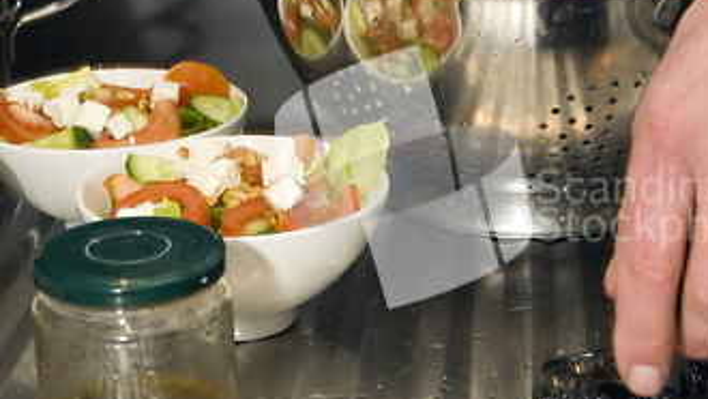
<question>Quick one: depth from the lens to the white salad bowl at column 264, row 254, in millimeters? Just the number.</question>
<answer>720</answer>
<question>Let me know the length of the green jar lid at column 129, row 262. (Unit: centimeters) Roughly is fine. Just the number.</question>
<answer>7</answer>
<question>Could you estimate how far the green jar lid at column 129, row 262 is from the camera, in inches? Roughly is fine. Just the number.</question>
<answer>25</answer>
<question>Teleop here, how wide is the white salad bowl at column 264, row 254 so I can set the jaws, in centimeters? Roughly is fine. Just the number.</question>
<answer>12</answer>
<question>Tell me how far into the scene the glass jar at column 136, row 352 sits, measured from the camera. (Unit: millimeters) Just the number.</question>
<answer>642</answer>
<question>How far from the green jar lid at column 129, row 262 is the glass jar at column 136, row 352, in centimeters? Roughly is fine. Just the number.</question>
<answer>3</answer>
